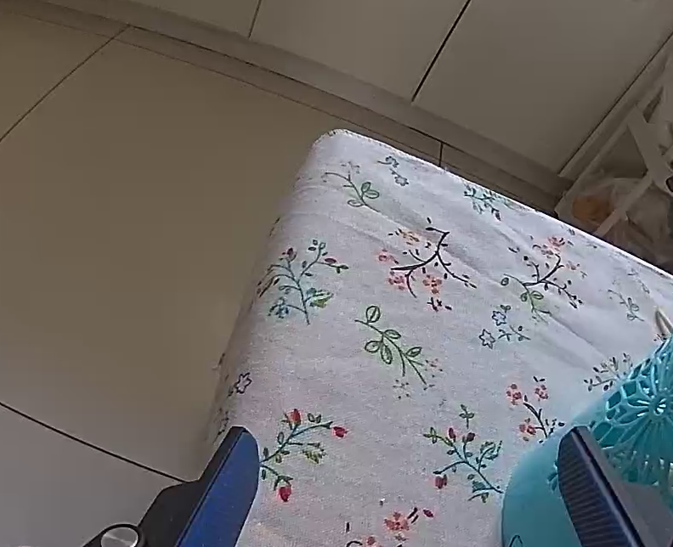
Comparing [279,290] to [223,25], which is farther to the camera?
[223,25]

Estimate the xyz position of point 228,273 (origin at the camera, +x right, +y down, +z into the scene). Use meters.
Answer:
(-0.159, 0.000, 0.758)

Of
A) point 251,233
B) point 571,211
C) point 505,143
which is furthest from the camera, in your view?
point 505,143

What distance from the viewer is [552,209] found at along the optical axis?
1.10 metres

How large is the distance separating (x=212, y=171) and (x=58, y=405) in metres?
0.47

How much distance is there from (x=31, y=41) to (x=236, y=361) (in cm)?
109.1

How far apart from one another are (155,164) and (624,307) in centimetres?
74.9

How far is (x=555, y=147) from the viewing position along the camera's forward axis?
1045mm

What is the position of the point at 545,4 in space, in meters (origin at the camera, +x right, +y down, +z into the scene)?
(0.367, -0.504, 0.819)

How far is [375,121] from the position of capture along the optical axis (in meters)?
1.09

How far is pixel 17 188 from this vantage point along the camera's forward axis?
715 millimetres

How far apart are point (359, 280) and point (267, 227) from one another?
604 millimetres

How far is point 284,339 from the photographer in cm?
21.6

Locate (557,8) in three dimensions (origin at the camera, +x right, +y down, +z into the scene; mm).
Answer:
(392, -499, 818)

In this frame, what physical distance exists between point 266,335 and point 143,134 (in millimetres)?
769

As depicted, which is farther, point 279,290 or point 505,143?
point 505,143

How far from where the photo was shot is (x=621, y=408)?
15.5 cm

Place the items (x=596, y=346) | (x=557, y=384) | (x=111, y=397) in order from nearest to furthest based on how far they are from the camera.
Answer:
(x=557, y=384), (x=596, y=346), (x=111, y=397)

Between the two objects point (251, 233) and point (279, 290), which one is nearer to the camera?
point (279, 290)

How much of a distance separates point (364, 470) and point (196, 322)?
0.54 m

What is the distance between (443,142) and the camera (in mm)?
1117

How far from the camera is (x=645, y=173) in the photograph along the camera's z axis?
2.595 ft

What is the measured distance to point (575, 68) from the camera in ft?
2.94
